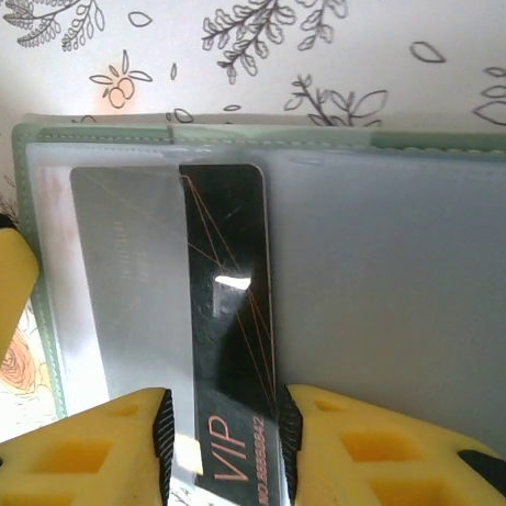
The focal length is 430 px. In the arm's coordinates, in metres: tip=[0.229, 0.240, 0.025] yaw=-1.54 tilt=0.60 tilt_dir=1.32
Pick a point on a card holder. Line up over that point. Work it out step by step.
Card holder: pixel (87, 133)
Spot straight below the gripper: (246, 385)
Offset right in the image: about -0.050 m
Offset up in the image: about 0.057 m
Image right, in the arm's axes = (cos(yaw), sin(yaw)) = (cos(-1.54), sin(-1.54)) = (0.031, -1.000)
Image up, in the arm's axes = (-sin(yaw), cos(yaw)) = (1.000, 0.031)
Move = offset right * image right + offset up * image up = -0.050 * (0.031, -1.000) + 0.057 * (1.000, 0.031) = (0.055, 0.052) m
New position = tip + move = (0.229, 0.240) + (0.055, 0.052) = (0.284, 0.292) m
Length of the move = sqrt(0.055^2 + 0.052^2) = 0.076 m
Lined up to begin with (within 0.02 m)? 0.076 >= 0.02, so no
